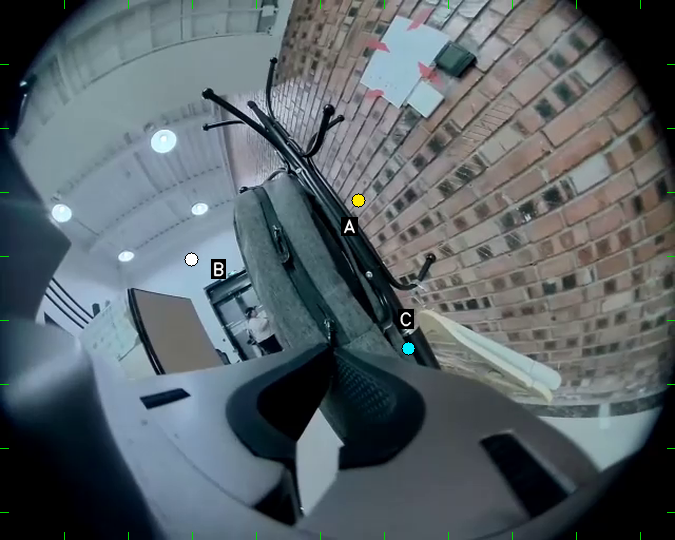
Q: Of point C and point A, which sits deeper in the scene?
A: Point A is farther.
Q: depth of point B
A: About 3.535 metres from the camera.
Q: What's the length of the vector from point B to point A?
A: Around 4.996 metres.
